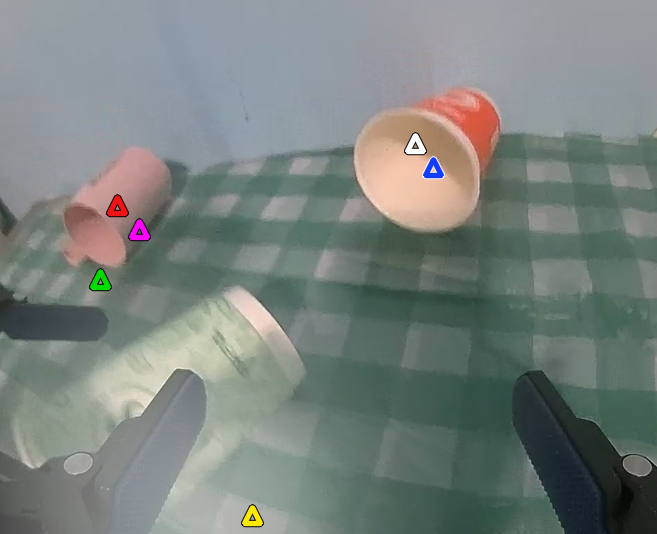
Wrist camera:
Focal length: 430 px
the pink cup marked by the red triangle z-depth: 0.325 meters
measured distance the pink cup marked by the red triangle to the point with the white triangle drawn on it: 0.242 meters
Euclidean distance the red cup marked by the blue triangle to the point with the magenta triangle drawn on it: 0.253 meters
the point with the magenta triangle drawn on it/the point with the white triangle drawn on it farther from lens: The point with the magenta triangle drawn on it
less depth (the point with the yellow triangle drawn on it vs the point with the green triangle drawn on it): The point with the yellow triangle drawn on it
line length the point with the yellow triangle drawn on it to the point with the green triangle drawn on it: 0.258 meters
